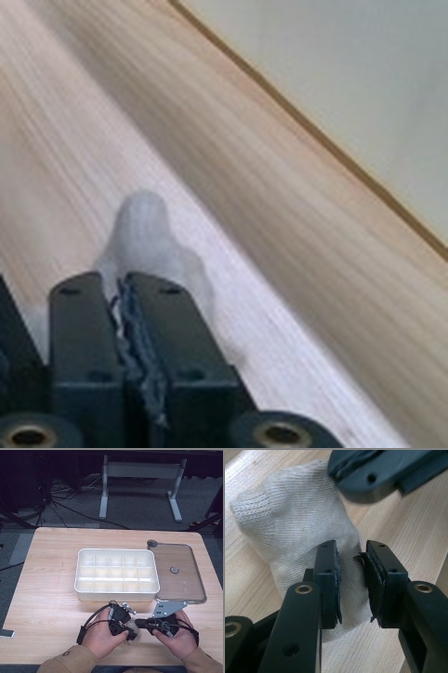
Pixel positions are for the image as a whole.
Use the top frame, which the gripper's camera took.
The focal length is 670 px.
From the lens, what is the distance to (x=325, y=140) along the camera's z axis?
8.55 inches

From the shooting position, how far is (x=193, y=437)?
0.06 m

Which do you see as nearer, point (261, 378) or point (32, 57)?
point (261, 378)

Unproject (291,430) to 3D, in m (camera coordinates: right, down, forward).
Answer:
(0.006, 0.019, 0.063)

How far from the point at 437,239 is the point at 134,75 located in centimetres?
10.7

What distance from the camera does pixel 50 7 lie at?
0.827ft

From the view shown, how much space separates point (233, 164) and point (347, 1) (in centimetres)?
5.5

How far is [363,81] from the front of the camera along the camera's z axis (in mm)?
190

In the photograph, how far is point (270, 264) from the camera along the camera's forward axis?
0.19 metres

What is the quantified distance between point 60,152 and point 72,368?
0.15m

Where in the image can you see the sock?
(156, 245)

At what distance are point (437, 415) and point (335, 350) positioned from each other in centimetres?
2.6

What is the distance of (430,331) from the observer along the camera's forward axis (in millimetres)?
184

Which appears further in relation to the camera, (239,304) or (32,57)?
(32,57)

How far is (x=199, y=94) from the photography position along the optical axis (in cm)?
22.9

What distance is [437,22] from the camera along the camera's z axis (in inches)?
6.35

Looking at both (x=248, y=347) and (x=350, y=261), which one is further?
(x=350, y=261)

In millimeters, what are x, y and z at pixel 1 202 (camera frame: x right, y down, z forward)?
(-66, -7, 194)
